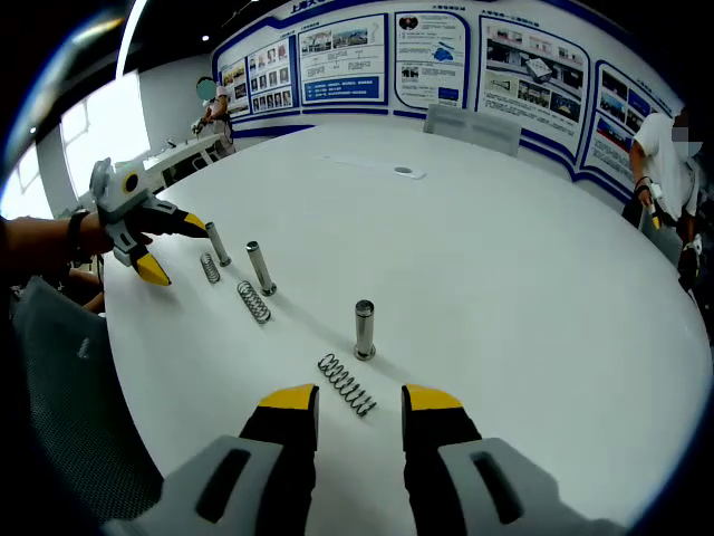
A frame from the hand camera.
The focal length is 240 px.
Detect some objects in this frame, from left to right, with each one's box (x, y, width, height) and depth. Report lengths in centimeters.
- metal spring: [200, 252, 20, 32], 23.6 cm
- metal pin: [205, 221, 26, 46], 25.1 cm
- metal spring: [237, 280, 34, 44], 21.4 cm
- metal pin: [247, 241, 30, 55], 21.7 cm
- metal spring: [318, 353, 59, 65], 16.8 cm
- metal pin: [354, 299, 22, 62], 16.5 cm
- gray chair: [423, 105, 98, 52], 71.3 cm

